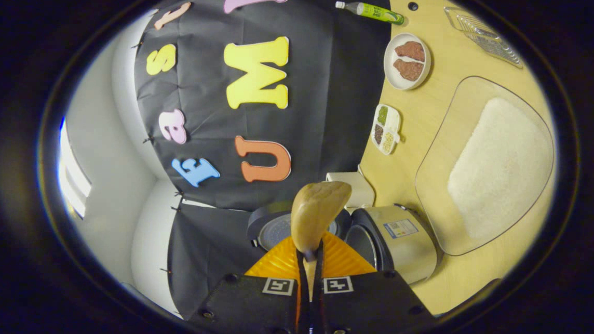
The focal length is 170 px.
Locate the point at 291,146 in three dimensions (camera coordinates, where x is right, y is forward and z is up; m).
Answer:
(-0.025, 0.768, 0.107)

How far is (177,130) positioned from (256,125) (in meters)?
0.484

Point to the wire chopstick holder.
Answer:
(483, 33)

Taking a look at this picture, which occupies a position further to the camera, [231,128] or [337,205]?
[231,128]

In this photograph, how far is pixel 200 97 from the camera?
2.047ft

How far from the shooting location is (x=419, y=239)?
23.6cm

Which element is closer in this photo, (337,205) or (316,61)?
(337,205)

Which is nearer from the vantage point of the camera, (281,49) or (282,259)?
(282,259)

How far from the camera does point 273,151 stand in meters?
0.796

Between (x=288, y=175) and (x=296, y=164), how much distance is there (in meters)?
0.085

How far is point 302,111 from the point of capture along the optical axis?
0.659m

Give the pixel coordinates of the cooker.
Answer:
(384, 241)

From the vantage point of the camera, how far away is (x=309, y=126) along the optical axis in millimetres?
700

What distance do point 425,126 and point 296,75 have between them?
498 mm

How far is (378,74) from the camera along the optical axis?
1.666 ft

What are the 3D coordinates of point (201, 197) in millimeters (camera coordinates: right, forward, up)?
(-707, 1075, -259)

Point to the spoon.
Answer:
(316, 213)

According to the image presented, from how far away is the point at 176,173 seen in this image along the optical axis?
3.118 ft

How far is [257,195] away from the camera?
38.75 inches

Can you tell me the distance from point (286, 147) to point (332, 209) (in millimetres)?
696
